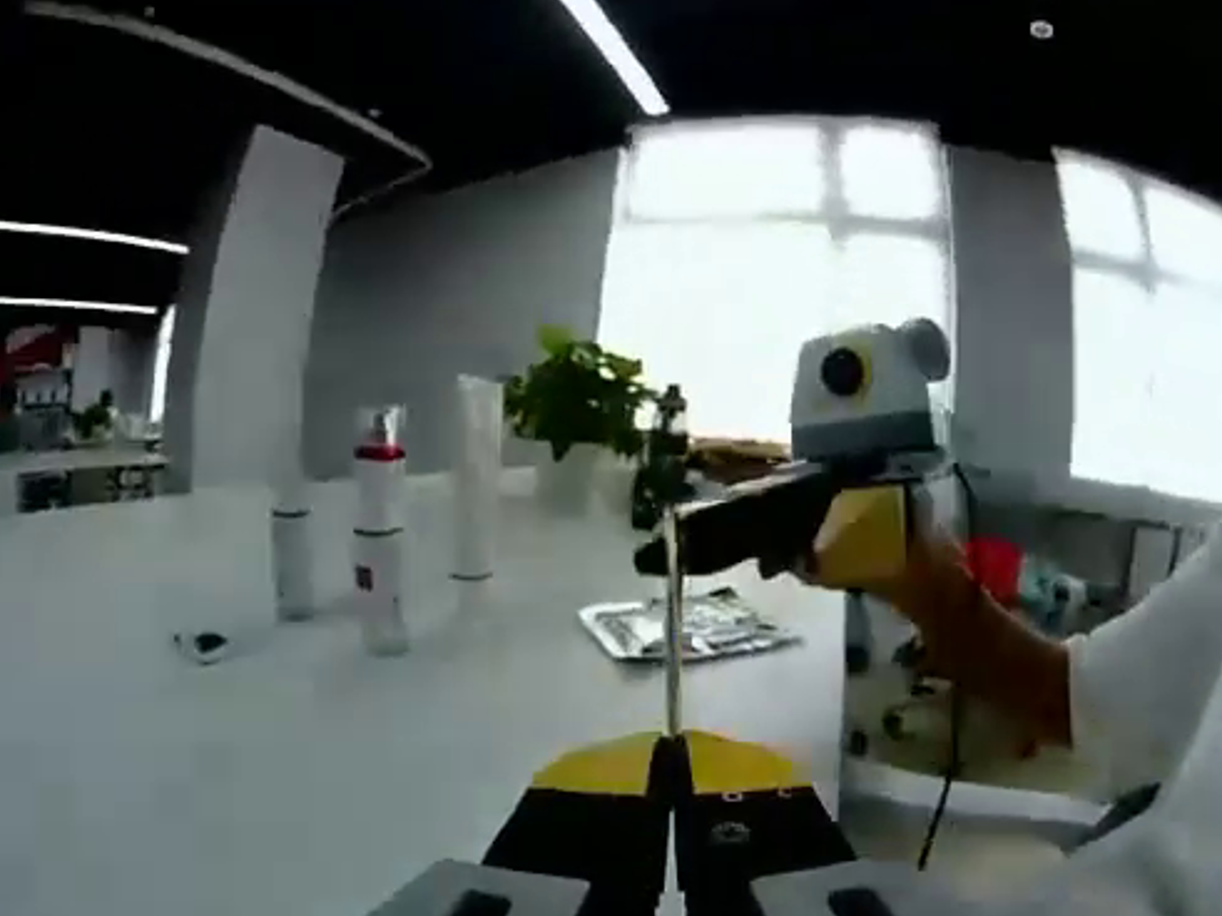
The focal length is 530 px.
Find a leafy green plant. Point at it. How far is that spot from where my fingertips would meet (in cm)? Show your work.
Where the fingertips would meet: at (647, 695), depth ≈ 12.4 cm
Leafy green plant: at (586, 394), depth ≈ 104.5 cm
Ahead = object depth − fingertip depth = 104.5 − 12.4 = 92.1 cm
Right of the fingertips ≈ -14.3 cm
Down from the fingertips ≈ -24.8 cm
Straight-line distance = √(ahead² + right² + down²) = √(92.1² + (-14.3)² + (-24.8)²) = 96.4 cm
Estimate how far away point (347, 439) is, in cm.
318.5
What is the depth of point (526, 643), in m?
0.366
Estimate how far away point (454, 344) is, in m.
2.816
